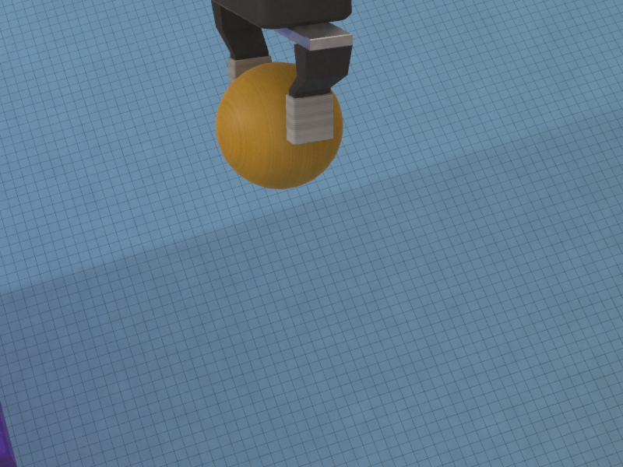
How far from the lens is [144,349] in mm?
1642

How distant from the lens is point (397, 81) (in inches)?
71.81

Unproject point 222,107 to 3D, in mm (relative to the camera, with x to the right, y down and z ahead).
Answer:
(-48, -68, 749)

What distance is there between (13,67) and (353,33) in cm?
45.0

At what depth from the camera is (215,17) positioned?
2.587 feet

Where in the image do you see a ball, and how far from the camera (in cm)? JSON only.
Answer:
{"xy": [265, 131], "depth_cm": 72.9}

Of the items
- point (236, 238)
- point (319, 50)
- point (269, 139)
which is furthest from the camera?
point (236, 238)

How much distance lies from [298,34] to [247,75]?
0.066 m

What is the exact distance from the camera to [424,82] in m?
1.823

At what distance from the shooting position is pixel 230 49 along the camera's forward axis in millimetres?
780

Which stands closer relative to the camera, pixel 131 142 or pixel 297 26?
pixel 297 26

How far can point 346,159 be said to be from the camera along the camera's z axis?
5.796ft

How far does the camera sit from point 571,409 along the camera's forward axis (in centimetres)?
160.7

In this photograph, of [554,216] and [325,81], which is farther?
[554,216]

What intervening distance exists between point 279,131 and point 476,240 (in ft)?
3.309

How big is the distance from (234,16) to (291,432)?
2.893ft

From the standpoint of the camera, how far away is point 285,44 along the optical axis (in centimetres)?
185.2

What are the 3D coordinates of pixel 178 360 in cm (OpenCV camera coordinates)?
(-15.5, 14.9, 163.5)
